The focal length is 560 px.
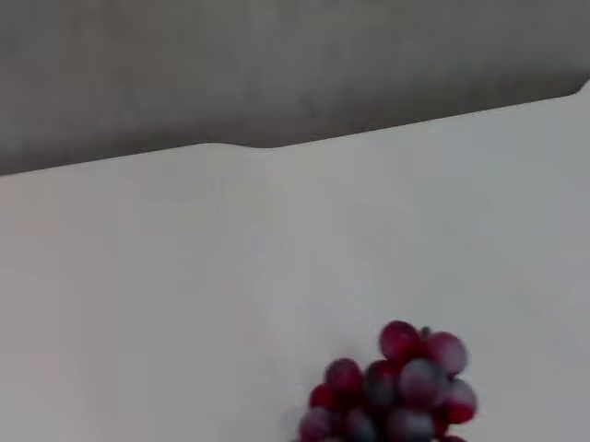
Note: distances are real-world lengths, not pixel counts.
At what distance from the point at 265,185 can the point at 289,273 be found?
0.292ft

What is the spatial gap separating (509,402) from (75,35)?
35.1 centimetres

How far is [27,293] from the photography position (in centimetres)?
32.3

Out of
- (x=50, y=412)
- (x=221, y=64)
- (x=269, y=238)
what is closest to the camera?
(x=50, y=412)

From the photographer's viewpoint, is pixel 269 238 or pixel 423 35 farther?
pixel 423 35

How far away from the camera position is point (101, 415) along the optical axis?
26.9cm

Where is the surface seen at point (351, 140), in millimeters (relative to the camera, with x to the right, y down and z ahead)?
(51, -68, 456)

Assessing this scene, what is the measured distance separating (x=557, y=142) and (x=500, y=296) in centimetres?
19.7

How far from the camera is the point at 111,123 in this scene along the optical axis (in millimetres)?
436

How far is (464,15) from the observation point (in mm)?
463

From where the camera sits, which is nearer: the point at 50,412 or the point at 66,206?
the point at 50,412

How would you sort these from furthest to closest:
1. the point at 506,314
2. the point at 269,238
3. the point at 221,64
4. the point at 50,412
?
the point at 221,64, the point at 269,238, the point at 506,314, the point at 50,412

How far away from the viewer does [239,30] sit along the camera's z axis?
41.6 centimetres

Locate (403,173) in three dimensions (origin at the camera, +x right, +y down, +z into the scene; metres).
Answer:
(0.087, -0.038, 0.427)

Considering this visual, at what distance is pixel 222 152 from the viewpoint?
1.426ft

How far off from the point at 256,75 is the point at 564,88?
0.313 meters

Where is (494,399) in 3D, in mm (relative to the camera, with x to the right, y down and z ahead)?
(103, 89, 285)

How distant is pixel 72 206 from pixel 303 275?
16.5cm

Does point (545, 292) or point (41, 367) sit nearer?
point (41, 367)

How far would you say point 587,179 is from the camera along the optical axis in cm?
43.2

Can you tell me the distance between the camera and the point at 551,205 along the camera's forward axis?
1.331ft

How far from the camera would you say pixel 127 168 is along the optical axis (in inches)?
16.27

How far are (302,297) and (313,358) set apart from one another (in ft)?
0.138
